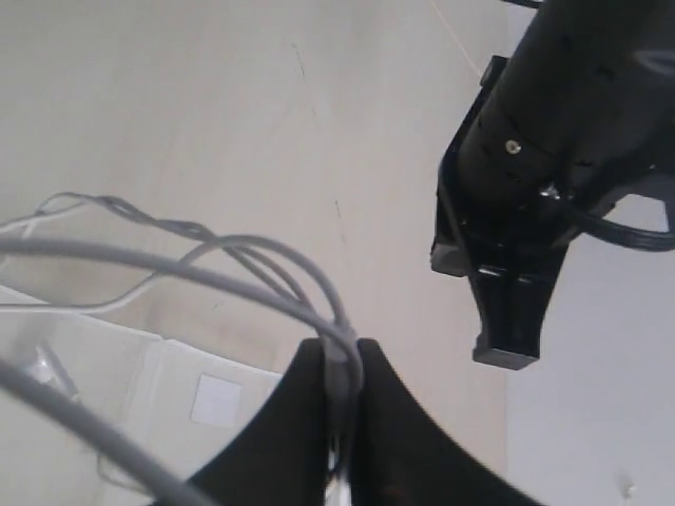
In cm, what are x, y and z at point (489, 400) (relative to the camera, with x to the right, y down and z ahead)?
(17.1, 18.7, 58.2)

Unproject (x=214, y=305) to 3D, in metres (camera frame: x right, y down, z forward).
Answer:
(-0.071, 0.043, 0.304)

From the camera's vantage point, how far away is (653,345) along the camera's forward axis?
54.8 cm

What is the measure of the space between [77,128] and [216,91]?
100 mm

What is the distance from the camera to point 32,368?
22.5 centimetres

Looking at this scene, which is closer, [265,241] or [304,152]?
[265,241]

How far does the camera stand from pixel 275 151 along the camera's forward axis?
369 mm

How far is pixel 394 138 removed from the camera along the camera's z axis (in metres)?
0.513

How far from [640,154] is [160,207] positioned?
0.748ft

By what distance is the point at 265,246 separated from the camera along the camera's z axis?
0.344 meters

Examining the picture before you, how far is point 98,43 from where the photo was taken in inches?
10.85

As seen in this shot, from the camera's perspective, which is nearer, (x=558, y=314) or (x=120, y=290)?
(x=120, y=290)

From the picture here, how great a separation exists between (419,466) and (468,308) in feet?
1.752

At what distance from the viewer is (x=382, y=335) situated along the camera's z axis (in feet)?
1.429

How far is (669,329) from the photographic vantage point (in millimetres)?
546

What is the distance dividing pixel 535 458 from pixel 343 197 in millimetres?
378

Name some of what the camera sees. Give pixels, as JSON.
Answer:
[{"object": "clear case", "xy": [49, 369]}, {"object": "white earphone cable", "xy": [211, 248]}]

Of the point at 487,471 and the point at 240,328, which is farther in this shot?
the point at 240,328
